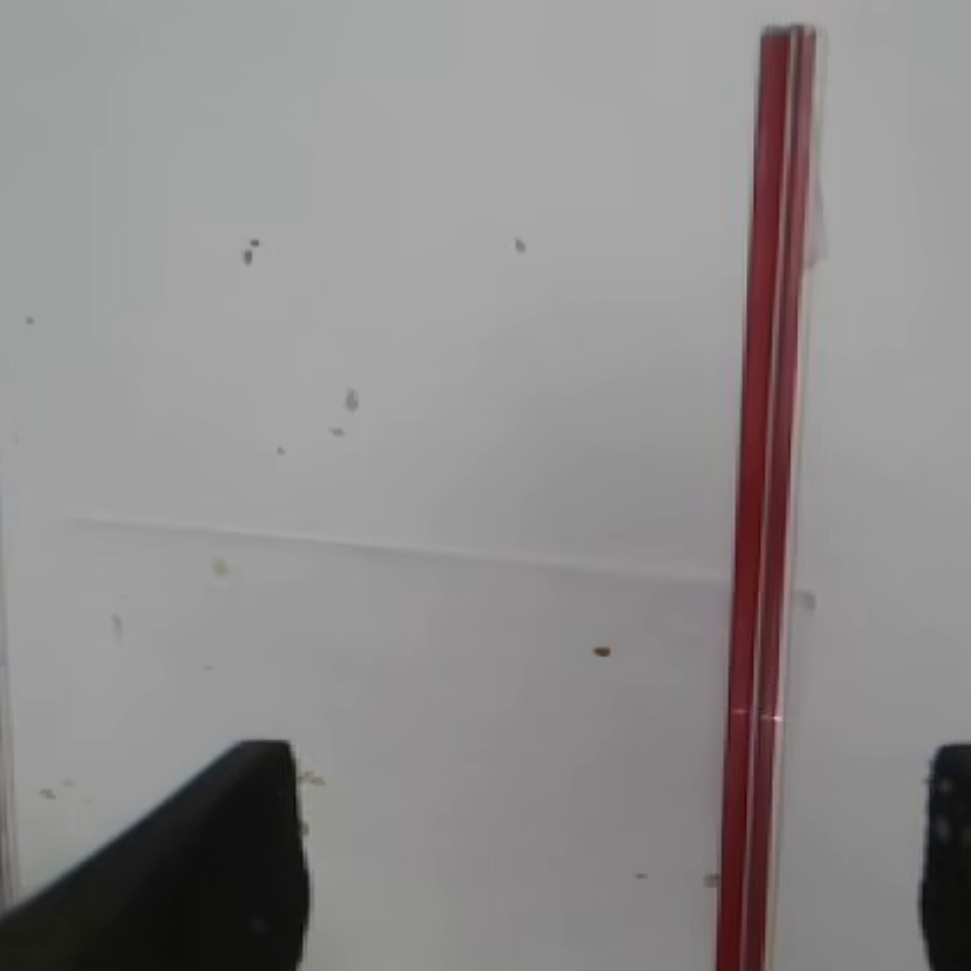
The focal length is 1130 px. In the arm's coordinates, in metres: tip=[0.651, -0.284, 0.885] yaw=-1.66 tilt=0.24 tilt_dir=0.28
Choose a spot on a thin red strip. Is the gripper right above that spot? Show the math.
Thin red strip: at (773, 556)
Going straight down, the gripper lands at: (659, 594)
Offset right in the picture ≈ 0.023 m
Offset up in the picture ≈ 0.009 m
Picture right, in the arm's axes = (cos(yaw), sin(yaw)) = (cos(-1.66), sin(-1.66)) = (-0.089, -0.996)
Picture up, in the arm's axes = (-sin(yaw), cos(yaw)) = (0.996, -0.089)
Move = offset right × picture right + offset up × picture up = 0.023 × (-0.089, -0.996) + 0.009 × (0.996, -0.089) = (0.007, -0.024) m
Target = tip + move = (0.651, -0.284) + (0.007, -0.024) = (0.658, -0.308) m
Distance to move = √(0.007² + (-0.024)²) = 0.025 m
Lined up (within 0.02 m)? 0.025 ≥ 0.02, so no
